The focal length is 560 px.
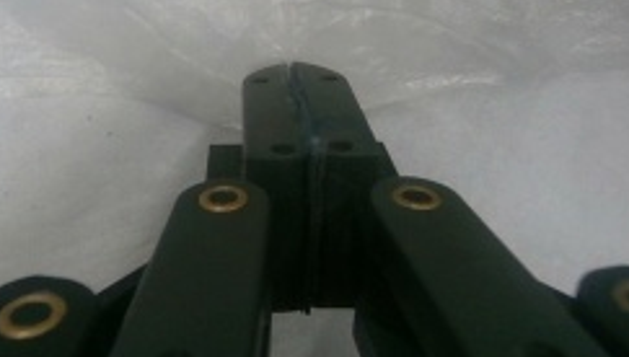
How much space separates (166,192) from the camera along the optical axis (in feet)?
0.33

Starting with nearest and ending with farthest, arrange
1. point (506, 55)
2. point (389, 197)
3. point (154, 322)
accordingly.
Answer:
point (154, 322)
point (389, 197)
point (506, 55)

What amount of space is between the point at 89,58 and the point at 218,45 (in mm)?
27

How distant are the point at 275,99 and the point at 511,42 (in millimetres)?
60

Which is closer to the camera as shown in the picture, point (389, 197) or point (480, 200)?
point (389, 197)

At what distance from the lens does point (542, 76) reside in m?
0.12

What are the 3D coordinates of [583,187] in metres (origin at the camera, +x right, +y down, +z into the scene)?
(0.051, 0.002, 0.113)

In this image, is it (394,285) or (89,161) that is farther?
(89,161)

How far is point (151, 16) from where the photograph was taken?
0.379 ft

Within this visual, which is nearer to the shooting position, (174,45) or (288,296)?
(288,296)

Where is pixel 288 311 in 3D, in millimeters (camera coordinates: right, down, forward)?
(-4, 21, 90)

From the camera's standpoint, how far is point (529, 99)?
0.396 feet

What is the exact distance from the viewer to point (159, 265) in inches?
2.50

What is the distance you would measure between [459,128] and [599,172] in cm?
2.8

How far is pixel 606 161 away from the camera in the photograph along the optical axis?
117 millimetres

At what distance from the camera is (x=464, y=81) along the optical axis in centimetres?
12.0

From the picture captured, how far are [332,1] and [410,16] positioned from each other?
0.02 metres

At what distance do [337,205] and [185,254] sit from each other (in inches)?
1.08

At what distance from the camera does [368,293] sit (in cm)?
8.4

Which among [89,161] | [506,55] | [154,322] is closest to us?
[154,322]

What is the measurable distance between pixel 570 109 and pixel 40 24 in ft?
0.37

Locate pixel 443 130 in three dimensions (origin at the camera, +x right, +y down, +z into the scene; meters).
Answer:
(0.025, -0.010, 0.115)

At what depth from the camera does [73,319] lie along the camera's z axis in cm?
5.9
